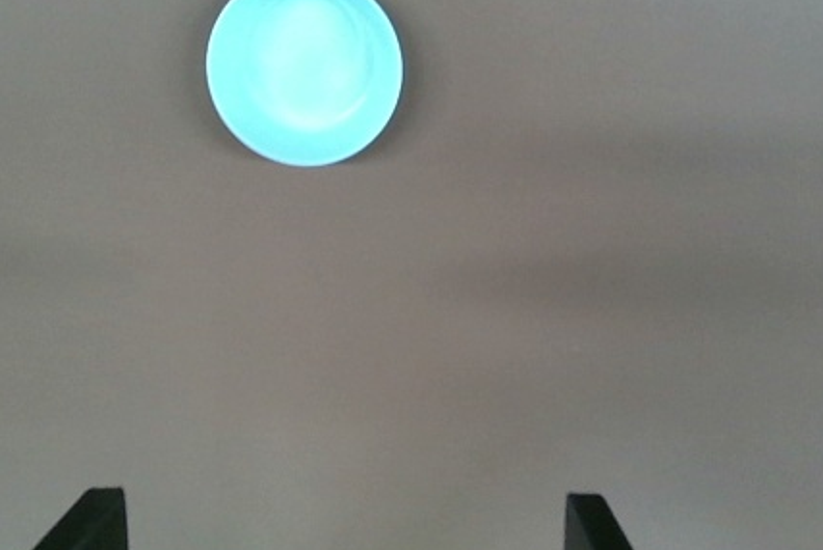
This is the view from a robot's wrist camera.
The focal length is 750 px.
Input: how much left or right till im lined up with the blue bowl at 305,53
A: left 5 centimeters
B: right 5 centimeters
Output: A: left 5 centimeters
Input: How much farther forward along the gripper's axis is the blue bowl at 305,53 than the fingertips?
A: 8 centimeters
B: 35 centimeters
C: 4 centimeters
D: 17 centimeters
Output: B: 35 centimeters
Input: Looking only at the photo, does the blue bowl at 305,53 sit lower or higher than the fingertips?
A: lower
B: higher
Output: B: higher
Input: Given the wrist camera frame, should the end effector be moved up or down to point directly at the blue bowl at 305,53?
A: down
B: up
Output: B: up
